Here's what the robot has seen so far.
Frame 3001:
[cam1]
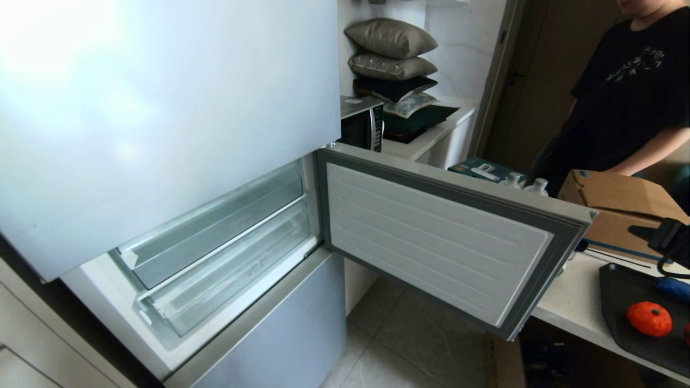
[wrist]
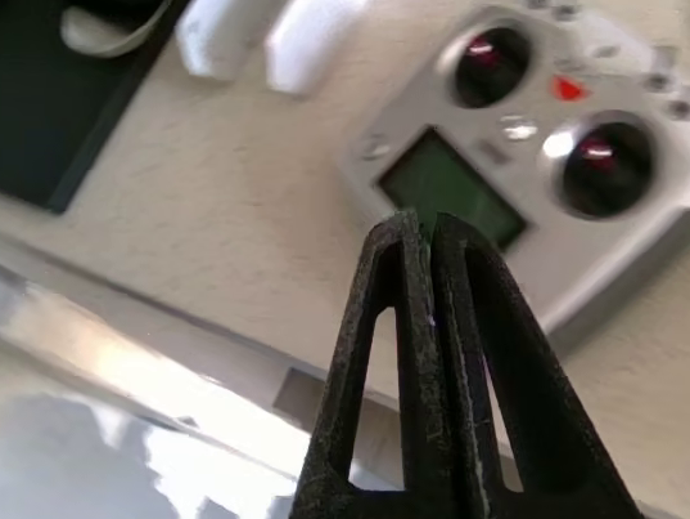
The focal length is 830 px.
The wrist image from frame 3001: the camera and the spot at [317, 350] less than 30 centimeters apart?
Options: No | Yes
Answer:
No
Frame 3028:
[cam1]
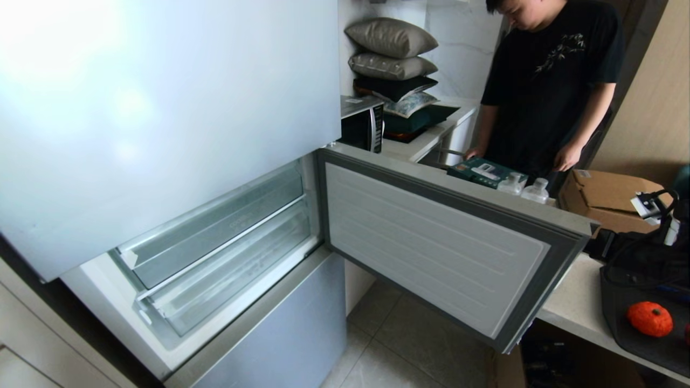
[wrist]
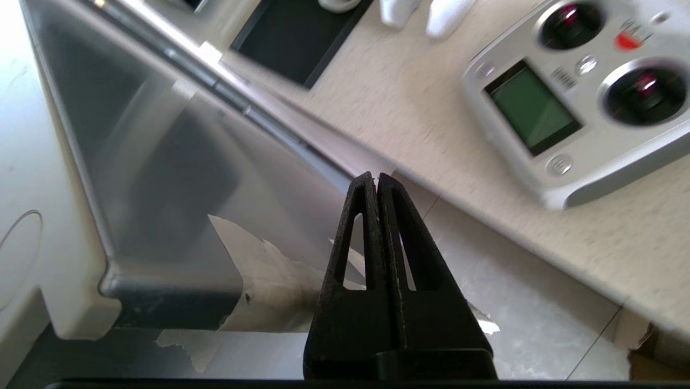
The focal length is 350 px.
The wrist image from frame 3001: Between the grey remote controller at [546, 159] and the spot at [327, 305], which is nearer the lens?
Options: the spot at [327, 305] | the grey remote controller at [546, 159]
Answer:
the grey remote controller at [546, 159]
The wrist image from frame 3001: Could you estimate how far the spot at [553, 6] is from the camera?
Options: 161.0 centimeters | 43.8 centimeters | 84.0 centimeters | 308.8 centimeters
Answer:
43.8 centimeters
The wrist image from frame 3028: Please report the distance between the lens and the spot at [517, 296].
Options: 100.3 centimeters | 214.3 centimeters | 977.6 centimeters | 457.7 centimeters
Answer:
100.3 centimeters
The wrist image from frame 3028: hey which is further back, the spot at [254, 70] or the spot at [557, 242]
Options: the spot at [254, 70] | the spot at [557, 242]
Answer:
the spot at [254, 70]
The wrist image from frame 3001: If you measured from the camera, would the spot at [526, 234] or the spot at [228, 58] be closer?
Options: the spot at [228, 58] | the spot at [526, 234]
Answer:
the spot at [526, 234]
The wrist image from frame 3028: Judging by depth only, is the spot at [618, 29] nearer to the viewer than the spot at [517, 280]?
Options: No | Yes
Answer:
Yes
